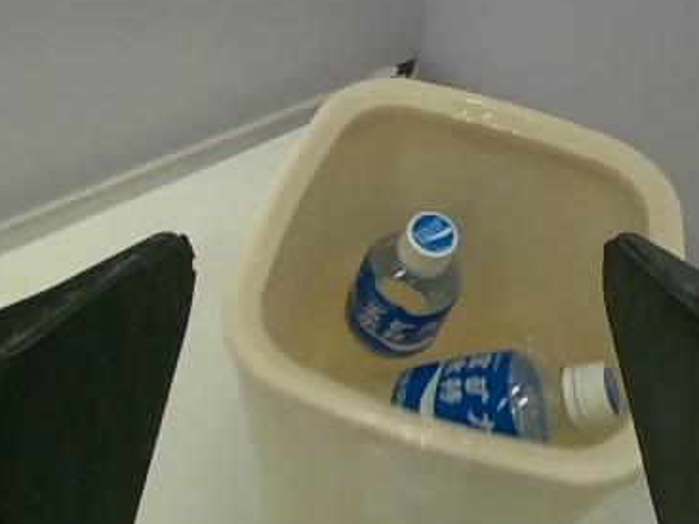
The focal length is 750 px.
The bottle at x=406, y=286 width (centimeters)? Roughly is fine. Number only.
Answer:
6
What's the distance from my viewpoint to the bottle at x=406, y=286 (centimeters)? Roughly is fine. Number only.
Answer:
42
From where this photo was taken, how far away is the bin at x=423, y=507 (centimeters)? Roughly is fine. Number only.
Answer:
32
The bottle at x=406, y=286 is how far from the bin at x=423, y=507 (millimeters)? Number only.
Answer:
129
